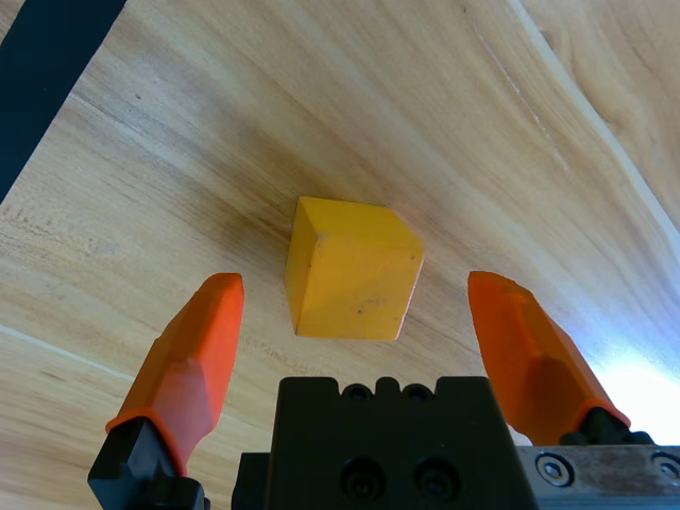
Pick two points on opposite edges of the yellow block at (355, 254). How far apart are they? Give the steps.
True size: about 5.2 cm
Edges: (344, 336), (362, 204)
Apparent size = sqrt((362 - 344)^2 + (336 - 204)^2) = 133 px
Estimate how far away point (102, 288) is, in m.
0.164
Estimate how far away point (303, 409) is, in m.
0.075
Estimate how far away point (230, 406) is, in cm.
20.7
